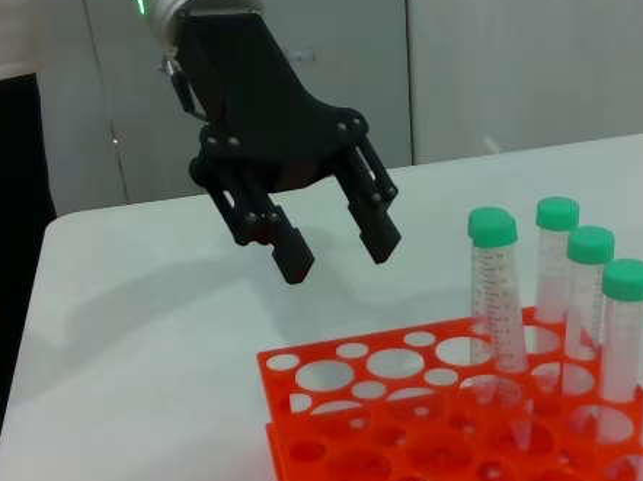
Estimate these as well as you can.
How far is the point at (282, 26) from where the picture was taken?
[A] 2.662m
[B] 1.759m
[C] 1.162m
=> B
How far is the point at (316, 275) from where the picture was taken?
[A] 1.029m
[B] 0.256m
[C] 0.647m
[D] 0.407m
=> C
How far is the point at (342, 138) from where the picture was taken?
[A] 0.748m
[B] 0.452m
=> B
